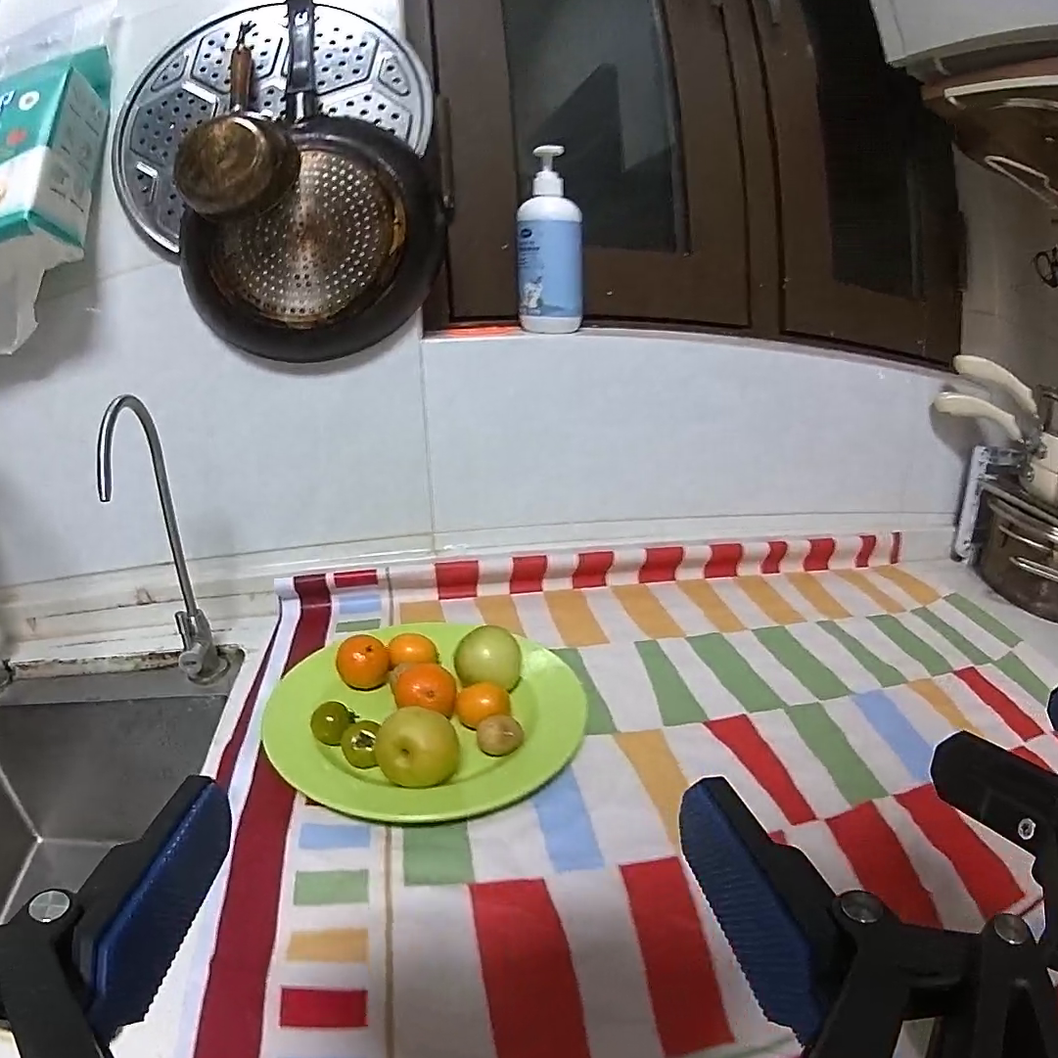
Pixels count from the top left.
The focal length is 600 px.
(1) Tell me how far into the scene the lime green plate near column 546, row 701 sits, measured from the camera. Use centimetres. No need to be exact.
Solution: Approx. 41 cm
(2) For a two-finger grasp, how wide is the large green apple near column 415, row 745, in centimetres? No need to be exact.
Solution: Approx. 5 cm
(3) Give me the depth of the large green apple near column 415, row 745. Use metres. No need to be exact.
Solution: Approx. 0.33 m
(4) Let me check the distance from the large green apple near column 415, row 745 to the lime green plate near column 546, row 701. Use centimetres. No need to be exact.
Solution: Approx. 12 cm
